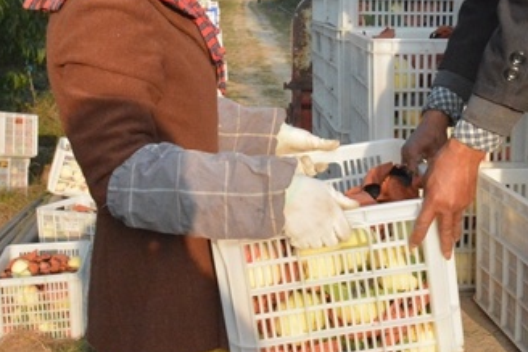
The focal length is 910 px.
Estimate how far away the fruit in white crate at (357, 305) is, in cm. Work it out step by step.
Endpoints: (331, 308), (386, 308)
True size: about 12.2 cm
Size in pixels = 386 - 331 = 55 px
Depth = focal length * true size / size in pixels = 910 * 12.2 / 55 = 201.9 cm
